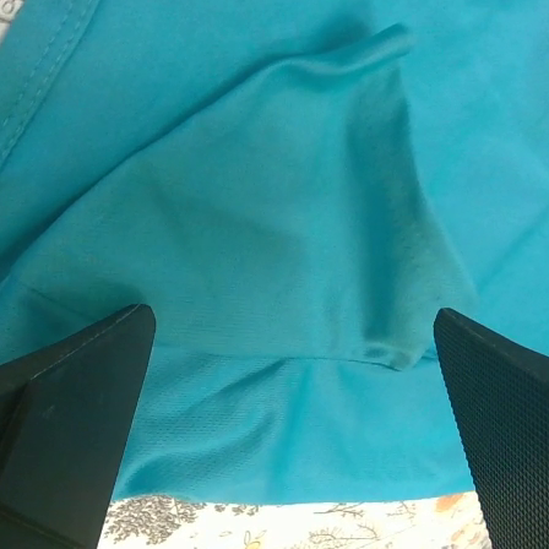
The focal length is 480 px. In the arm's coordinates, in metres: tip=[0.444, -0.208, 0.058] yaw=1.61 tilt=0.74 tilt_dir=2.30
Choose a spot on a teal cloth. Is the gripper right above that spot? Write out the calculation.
Teal cloth: at (218, 143)
Going straight down, the gripper lands at: (238, 278)
Error right in the picture ≈ -0.003 m
Error up in the picture ≈ 0.048 m
Picture right, in the arm's axes = (cos(yaw), sin(yaw)) = (cos(1.61), sin(1.61)) = (-0.039, 0.999)
Picture up, in the arm's axes = (-sin(yaw), cos(yaw)) = (-0.999, -0.039)
Move = error right × picture right + error up × picture up = -0.003 × (-0.039, 0.999) + 0.048 × (-0.999, -0.039) = (-0.048, -0.005) m
Target = tip + move = (0.444, -0.208) + (-0.048, -0.005) = (0.396, -0.213) m
Distance to move = √((-0.048)² + (-0.005)²) = 0.048 m
Lined up (within 0.02 m)? 0.048 ≥ 0.02, so no
